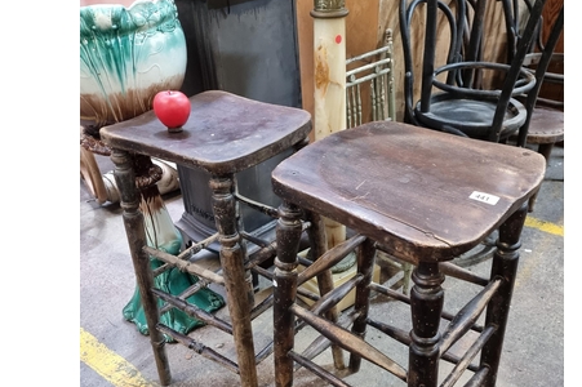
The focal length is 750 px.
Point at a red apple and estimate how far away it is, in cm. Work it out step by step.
Pixel: (172, 109)
Edge pixels: (161, 90), (181, 129)
Size in the image = sqrt((181 - 161)**2 + (129 - 90)**2) = 44 px
Real size ~ 7.8 cm
Distance = focal length * real size / size in the image = 750 * 7.8 / 44 = 133.0 cm
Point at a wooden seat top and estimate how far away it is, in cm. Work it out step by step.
Pixel: (412, 186)
Edge pixels: (272, 176), (531, 194)
Size in the image = sqrt((531 - 272)**2 + (194 - 176)**2) = 260 px
Real size ~ 42.3 cm
Distance = focal length * real size / size in the image = 750 * 42.3 / 260 = 122.0 cm
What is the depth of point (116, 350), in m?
1.97
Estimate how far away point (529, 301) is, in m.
2.11
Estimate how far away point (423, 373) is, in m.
1.21
